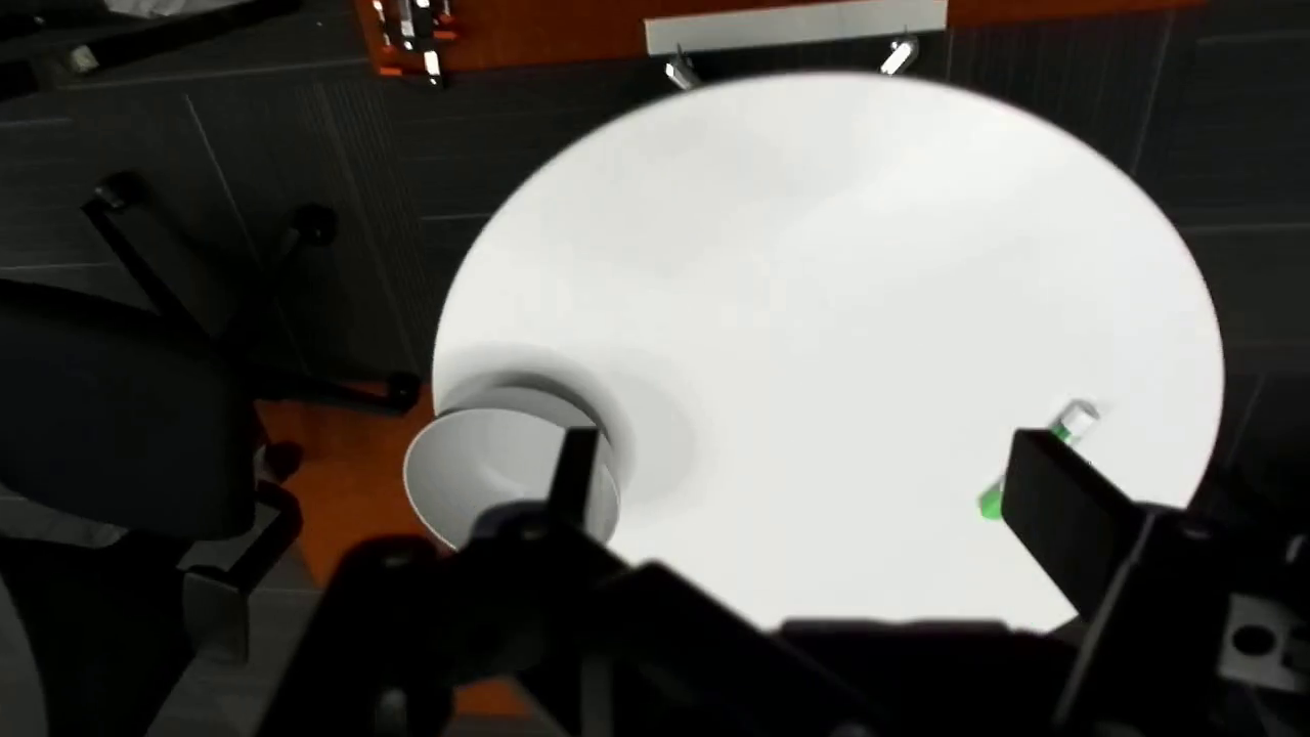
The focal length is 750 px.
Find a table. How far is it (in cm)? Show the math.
Pixel: (820, 257)
Endpoints: (464, 258), (1213, 445)
Apparent size = √((1213 - 464)² + (445 - 258)²) = 772 px
Real size ≈ 56.2 cm
Distance = focal length · real size / apparent size = 750 · 56.2 / 772 = 54.6 cm
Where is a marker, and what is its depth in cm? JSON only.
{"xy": [1078, 418], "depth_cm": 54.4}
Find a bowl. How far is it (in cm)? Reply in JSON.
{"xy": [533, 402], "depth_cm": 55.7}
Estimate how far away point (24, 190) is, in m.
1.486
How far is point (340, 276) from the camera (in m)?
1.500
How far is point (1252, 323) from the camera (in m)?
1.337
